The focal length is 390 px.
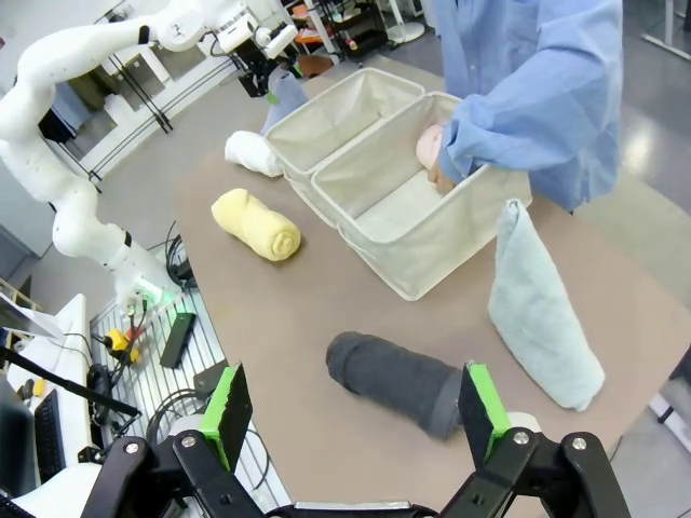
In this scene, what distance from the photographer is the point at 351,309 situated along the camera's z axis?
618 millimetres

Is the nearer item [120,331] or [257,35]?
[257,35]

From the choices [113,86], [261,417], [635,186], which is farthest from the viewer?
[113,86]

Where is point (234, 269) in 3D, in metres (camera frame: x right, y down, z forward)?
(-0.226, 0.004, 0.773)

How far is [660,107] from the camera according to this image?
1.645m

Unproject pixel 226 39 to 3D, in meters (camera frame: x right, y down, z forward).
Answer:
(-0.226, -0.429, 0.627)

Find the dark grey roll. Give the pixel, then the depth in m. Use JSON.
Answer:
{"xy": [394, 380], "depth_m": 0.453}

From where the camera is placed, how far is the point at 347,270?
0.666 meters

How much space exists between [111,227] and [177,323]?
1.029ft

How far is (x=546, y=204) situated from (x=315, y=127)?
0.492 m

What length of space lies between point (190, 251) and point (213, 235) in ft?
0.222

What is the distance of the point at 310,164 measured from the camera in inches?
33.44

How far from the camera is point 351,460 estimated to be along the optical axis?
48.5 cm

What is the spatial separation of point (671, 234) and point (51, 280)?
4635 mm

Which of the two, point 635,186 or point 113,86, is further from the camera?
point 113,86

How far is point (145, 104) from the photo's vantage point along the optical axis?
3614 millimetres

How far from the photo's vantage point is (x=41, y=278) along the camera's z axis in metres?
3.199

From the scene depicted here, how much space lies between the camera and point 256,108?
10.225 feet
